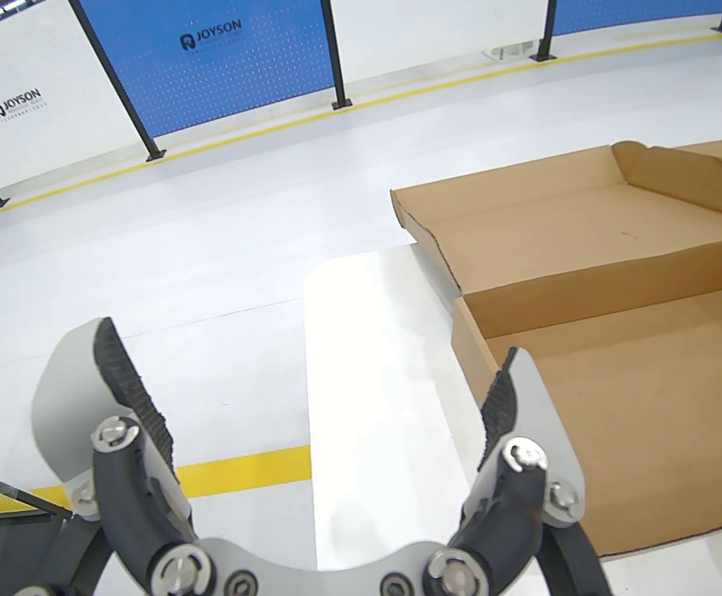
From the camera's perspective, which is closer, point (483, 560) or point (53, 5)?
point (483, 560)

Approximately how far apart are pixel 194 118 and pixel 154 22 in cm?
59.8

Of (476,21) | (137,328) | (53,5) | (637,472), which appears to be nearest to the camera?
(637,472)

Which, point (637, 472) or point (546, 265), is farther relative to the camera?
point (546, 265)

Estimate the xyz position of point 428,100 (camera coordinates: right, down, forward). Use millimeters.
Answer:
(465, -1366, 2732)

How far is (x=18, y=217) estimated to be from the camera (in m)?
2.38

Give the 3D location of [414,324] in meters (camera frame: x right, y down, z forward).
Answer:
(0.058, 0.029, 0.413)

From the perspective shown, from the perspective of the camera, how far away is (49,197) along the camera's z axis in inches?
99.60

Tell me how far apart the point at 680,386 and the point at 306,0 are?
9.682 ft

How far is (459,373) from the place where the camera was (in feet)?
1.19

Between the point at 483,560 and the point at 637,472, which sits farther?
the point at 637,472

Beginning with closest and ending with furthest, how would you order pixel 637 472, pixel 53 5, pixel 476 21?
pixel 637 472 → pixel 53 5 → pixel 476 21

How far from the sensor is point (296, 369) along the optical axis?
4.093ft

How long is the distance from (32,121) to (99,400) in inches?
132.96

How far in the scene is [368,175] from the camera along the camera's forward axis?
2087 mm

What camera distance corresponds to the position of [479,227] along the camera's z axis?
0.46 m

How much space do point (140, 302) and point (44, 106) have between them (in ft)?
6.22

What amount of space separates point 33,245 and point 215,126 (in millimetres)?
1510

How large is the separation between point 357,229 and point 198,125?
1825mm

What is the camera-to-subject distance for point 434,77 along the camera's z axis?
3.03m

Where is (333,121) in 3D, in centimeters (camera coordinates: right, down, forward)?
(-19.9, -123.9, 270.3)

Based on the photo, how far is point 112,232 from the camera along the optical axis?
2.04m

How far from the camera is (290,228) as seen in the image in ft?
6.01
